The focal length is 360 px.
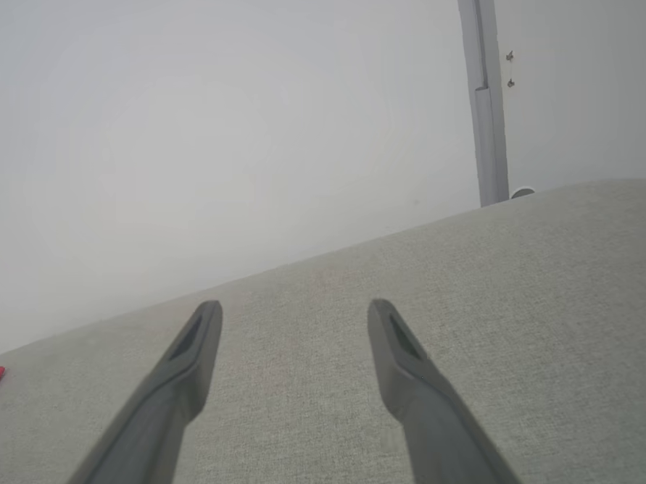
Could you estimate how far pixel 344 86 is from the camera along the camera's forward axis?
1.794ft

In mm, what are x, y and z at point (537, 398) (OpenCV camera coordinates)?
(130, 95, 228)

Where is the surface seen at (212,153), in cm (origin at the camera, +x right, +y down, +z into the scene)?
(-17.8, -14.3, 56.8)

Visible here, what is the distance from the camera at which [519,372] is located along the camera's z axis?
9.67 inches

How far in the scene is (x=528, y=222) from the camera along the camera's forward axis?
1.290 feet

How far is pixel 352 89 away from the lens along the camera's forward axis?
550 mm

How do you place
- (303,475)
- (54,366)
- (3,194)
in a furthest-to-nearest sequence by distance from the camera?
(3,194) → (54,366) → (303,475)

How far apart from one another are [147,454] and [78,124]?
619mm

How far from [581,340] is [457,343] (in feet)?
0.255

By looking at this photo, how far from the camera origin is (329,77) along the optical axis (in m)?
0.539

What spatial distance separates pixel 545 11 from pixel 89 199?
764 millimetres

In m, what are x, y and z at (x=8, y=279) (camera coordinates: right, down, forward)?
(-0.608, 0.072, 0.625)

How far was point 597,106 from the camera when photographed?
1.979ft

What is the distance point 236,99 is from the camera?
1.762ft

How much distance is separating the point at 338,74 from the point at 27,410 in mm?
590

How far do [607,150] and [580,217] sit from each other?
36.4 centimetres

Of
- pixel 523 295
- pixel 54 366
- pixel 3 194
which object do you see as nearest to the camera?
pixel 523 295

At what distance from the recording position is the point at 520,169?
640 millimetres

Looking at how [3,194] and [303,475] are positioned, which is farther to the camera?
[3,194]

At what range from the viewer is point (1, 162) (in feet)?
1.739

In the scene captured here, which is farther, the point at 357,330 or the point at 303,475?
the point at 357,330

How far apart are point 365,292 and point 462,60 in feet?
1.329

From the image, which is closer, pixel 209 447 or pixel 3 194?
pixel 209 447
